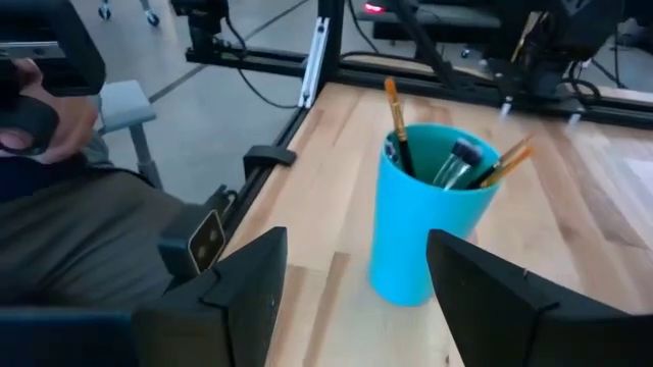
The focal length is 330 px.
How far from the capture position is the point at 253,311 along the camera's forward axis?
0.073 metres

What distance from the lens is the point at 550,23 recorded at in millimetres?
490

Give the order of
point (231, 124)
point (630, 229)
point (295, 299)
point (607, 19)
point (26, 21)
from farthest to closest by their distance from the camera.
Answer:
1. point (231, 124)
2. point (607, 19)
3. point (630, 229)
4. point (295, 299)
5. point (26, 21)

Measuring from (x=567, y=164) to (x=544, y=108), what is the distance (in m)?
0.137

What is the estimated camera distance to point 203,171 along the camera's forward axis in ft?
5.574

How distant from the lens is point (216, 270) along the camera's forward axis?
7.3cm

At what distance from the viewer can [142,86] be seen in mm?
2433

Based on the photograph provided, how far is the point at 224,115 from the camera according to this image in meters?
2.155

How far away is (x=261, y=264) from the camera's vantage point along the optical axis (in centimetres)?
7.8

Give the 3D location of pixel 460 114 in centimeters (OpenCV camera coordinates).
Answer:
(21.7, -11.4, 53.7)

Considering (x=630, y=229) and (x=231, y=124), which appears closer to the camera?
(x=630, y=229)

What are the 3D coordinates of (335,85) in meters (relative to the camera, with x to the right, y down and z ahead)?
(0.015, -0.180, 0.599)

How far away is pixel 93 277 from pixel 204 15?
1.509ft

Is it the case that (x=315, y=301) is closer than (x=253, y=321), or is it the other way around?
(x=253, y=321)

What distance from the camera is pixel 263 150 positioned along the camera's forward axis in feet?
1.344

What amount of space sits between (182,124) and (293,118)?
178.9 cm

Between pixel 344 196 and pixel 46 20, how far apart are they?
10.86 inches

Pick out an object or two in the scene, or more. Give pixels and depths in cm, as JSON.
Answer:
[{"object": "teal cup", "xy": [423, 220], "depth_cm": 20.3}]
